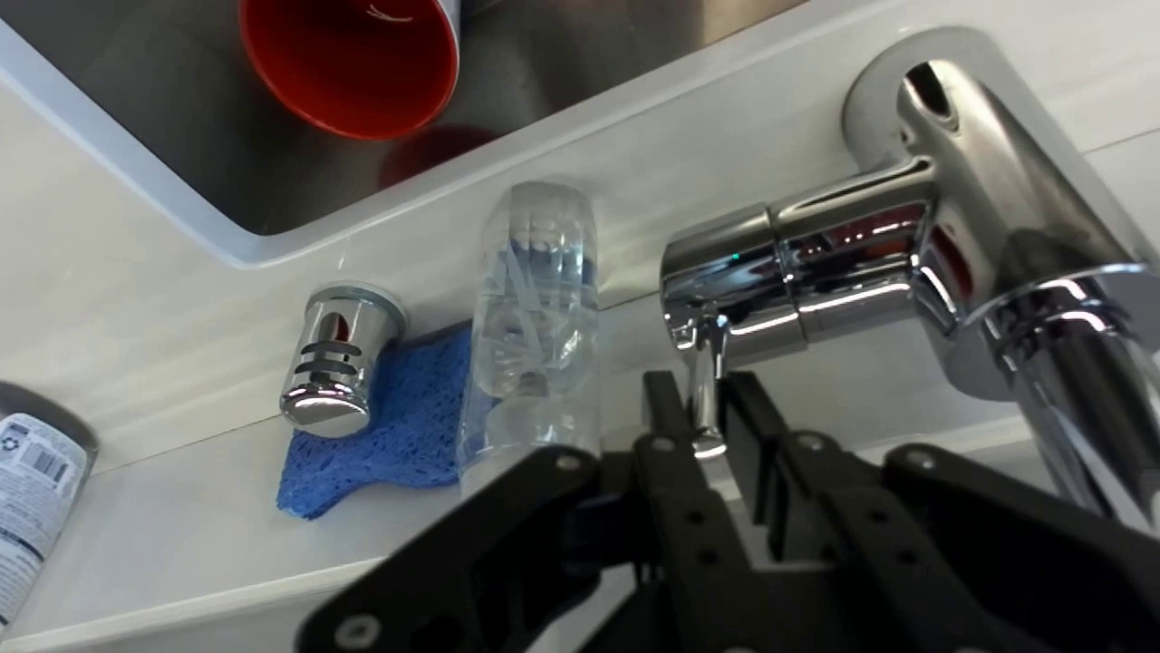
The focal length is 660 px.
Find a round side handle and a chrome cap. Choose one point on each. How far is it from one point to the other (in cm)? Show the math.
Round side handle: at (724, 273), depth ≈ 19.7 cm
Chrome cap: at (336, 364), depth ≈ 27.3 cm
Gap across the image ≈ 14.6 cm
Depth gap = 27.3 − 19.7 = 7.6 cm
Straight-line distance = √(gap across the image² + depth gap²) = √(14.6² + 7.6²) = 16.5 cm
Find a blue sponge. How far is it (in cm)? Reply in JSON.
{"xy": [417, 408], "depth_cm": 28.9}
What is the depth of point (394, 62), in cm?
31.9
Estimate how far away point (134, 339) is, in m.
0.33
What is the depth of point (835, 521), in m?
0.10
